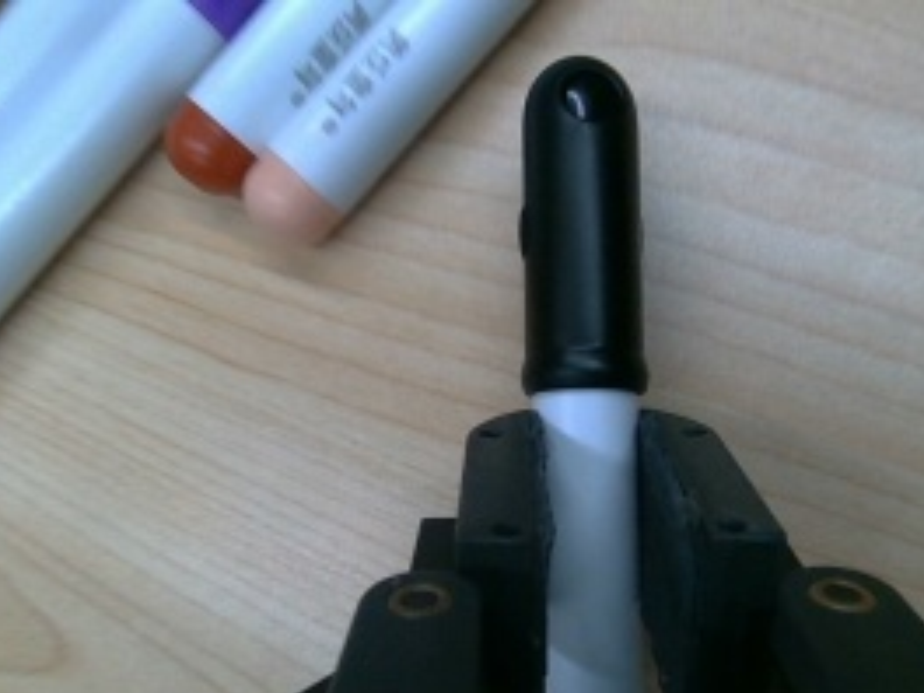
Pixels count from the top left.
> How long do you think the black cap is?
I'd say 3.8 cm.
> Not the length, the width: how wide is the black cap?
Somewhere near 1.4 cm.
